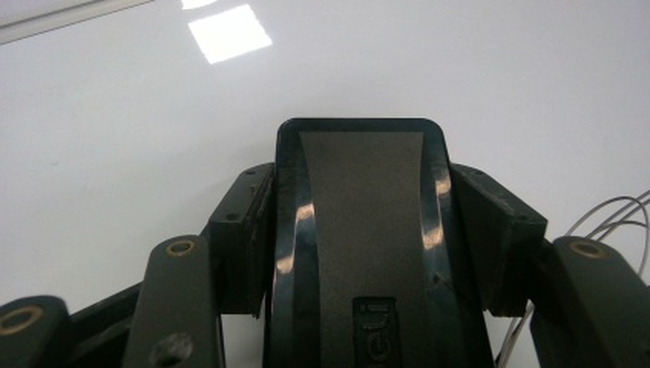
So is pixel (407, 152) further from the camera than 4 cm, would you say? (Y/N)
Y
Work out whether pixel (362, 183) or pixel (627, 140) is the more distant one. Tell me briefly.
Of pixel (362, 183) and pixel (627, 140), the more distant from the viewpoint is pixel (627, 140).
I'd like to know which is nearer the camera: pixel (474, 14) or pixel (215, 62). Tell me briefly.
Pixel (474, 14) and pixel (215, 62) differ in depth, and the closer of them is pixel (215, 62).
